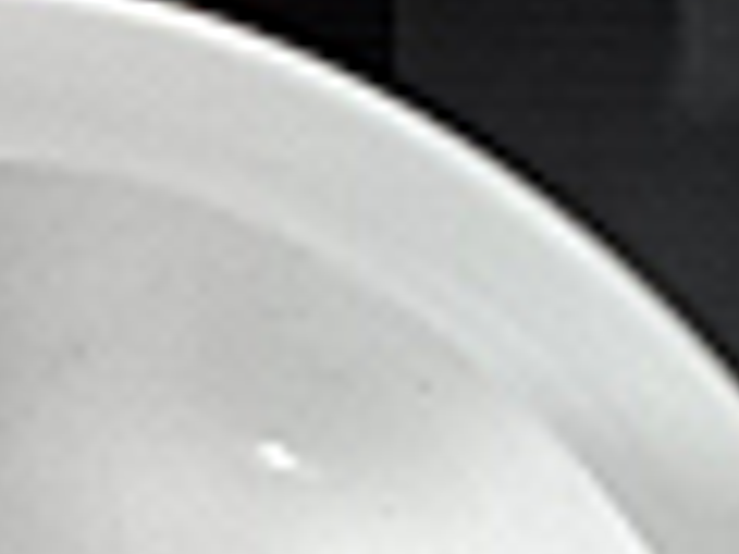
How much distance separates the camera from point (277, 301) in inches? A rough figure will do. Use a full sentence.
From the viewpoint of this photo, point (277, 301) is 6 in away.
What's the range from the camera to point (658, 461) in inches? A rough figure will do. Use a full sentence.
Along the camera's viewing axis, point (658, 461) is 4 in out.
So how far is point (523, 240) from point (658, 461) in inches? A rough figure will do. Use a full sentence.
The real-world distance between point (523, 240) and point (658, 461) is approximately 1 in.
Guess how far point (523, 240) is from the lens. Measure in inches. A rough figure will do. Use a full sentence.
In camera coordinates, point (523, 240) has a depth of 4 in.
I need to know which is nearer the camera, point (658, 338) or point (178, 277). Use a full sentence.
Of point (658, 338) and point (178, 277), the shallower in depth is point (658, 338).
